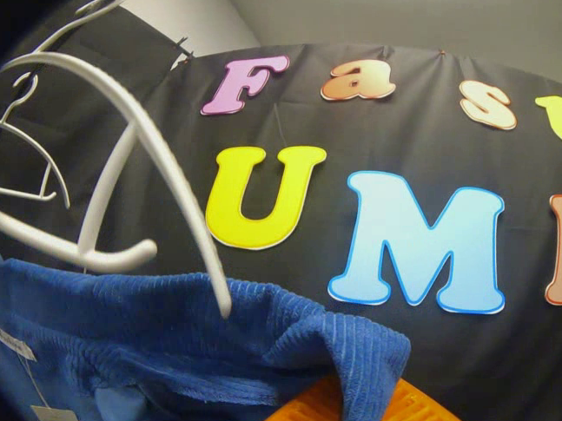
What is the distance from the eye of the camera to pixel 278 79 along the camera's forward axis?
33.04 inches

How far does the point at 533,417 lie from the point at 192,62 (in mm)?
1884

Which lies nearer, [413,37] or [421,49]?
[421,49]

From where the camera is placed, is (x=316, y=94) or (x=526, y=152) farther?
(x=316, y=94)

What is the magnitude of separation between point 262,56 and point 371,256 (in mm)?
920

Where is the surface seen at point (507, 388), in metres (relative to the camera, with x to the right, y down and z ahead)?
(0.456, 0.437, 0.325)

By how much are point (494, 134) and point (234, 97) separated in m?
0.791

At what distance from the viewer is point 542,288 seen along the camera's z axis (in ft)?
1.187

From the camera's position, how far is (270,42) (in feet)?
6.816

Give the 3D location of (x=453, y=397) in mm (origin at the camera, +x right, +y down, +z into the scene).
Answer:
(318, 429, 356)

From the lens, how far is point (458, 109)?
600 millimetres

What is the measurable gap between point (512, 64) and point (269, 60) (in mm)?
1840

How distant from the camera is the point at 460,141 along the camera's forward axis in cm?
55.4

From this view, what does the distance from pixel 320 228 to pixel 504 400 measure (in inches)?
24.76

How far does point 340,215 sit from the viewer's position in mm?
576

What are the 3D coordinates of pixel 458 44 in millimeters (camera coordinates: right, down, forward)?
(1191, -1533, 1461)

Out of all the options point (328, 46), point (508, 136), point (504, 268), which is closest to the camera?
point (504, 268)

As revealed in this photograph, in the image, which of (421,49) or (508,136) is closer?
(508,136)

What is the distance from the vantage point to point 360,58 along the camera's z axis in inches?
31.36

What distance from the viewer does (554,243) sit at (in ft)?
1.244

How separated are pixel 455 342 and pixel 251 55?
1223 mm

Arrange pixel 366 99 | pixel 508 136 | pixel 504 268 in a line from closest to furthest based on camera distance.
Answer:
pixel 504 268
pixel 508 136
pixel 366 99

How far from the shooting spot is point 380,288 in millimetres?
478
